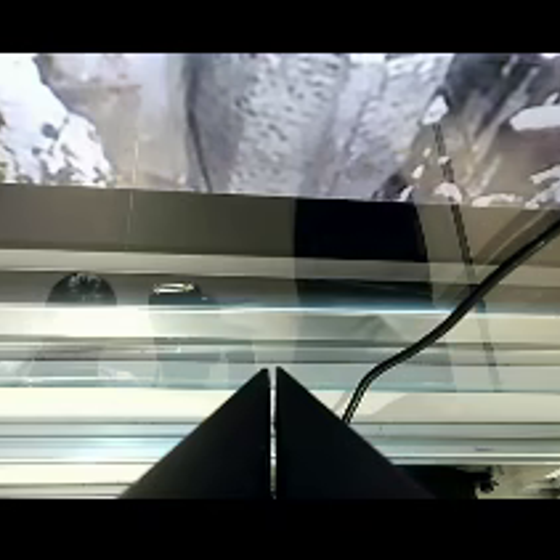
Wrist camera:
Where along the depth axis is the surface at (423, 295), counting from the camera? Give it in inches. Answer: Maybe 23.2 inches.
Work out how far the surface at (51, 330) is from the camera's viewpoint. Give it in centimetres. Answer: Maybe 52.1 centimetres.
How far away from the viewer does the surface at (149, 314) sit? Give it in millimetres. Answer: Depth: 542 millimetres.
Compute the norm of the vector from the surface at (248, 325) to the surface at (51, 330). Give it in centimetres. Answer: Around 17.4 centimetres, point to point.
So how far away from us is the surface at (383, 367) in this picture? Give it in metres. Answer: Looks like 0.546 metres.
